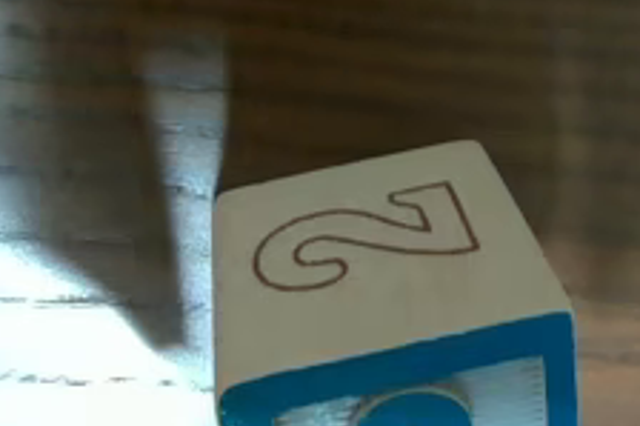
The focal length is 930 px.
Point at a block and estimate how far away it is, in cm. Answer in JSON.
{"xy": [395, 324], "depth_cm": 7.5}
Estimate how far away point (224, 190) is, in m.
0.099
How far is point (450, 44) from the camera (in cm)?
9.5
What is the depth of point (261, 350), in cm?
7.5
